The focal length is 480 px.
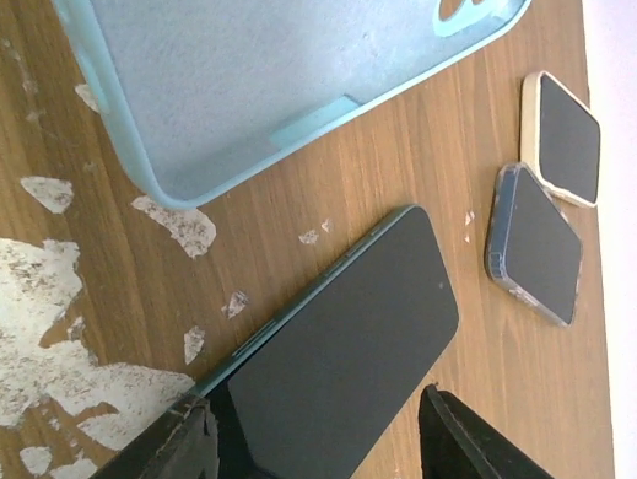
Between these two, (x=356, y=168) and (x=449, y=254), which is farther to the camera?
(x=449, y=254)

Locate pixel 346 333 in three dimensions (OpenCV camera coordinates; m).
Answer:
(0.010, 0.035, 0.179)

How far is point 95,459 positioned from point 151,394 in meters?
0.021

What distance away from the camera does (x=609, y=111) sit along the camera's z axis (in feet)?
1.468

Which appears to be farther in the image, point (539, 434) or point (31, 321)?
point (539, 434)

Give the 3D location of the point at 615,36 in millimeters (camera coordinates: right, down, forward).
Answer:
(265, -181, 431)

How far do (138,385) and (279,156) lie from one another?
0.072 metres

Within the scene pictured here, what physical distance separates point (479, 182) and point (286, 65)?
19.2 cm

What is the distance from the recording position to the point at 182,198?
10.3cm

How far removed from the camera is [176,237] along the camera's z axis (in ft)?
0.450

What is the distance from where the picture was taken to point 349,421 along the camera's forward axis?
0.180 meters

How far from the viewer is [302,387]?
0.163m

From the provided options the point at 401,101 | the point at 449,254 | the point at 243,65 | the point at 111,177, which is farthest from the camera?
the point at 449,254

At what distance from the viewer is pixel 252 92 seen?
0.107 metres

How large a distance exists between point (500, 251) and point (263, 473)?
18.5cm

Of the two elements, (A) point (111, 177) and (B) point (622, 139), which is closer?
(A) point (111, 177)

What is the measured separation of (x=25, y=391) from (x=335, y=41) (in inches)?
4.38

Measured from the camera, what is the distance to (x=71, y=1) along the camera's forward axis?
0.253 feet

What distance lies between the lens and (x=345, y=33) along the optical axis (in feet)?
0.399

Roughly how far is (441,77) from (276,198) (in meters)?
0.130

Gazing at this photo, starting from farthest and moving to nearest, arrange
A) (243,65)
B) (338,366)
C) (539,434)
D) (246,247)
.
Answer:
(539,434), (338,366), (246,247), (243,65)

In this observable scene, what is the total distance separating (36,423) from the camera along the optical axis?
0.110 meters

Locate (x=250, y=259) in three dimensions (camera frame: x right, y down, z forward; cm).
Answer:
(-2.2, 0.7, 15.7)
